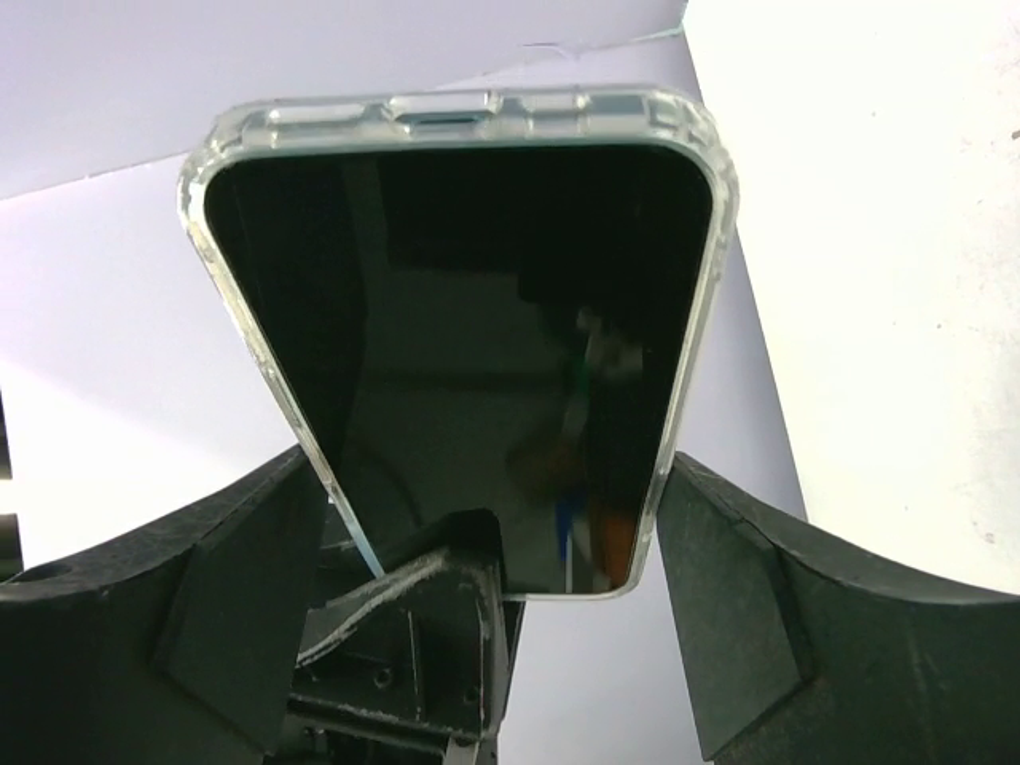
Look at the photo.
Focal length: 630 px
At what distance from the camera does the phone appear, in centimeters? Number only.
9.3
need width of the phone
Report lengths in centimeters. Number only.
7.4
